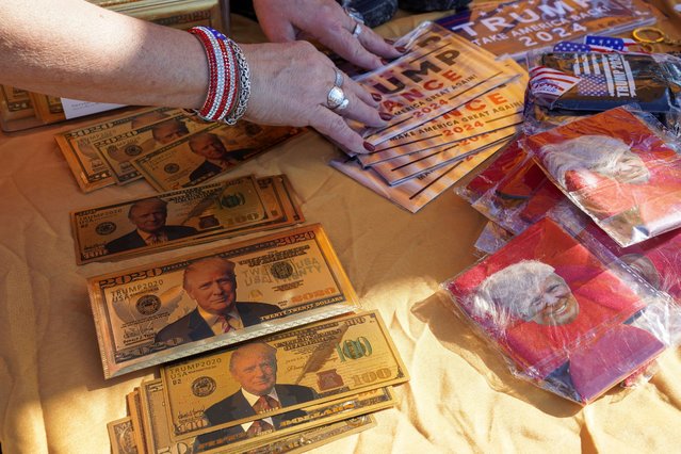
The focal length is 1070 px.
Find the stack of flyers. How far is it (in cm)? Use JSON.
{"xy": [437, 117], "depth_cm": 77.6}
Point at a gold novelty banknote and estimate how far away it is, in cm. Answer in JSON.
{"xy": [216, 298], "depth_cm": 64.5}
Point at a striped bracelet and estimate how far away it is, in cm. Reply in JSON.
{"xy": [223, 78], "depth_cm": 66.9}
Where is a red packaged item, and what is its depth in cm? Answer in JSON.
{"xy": [564, 311], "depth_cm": 62.3}
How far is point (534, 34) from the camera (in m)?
0.873
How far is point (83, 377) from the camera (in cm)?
61.8
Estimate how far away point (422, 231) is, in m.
0.708
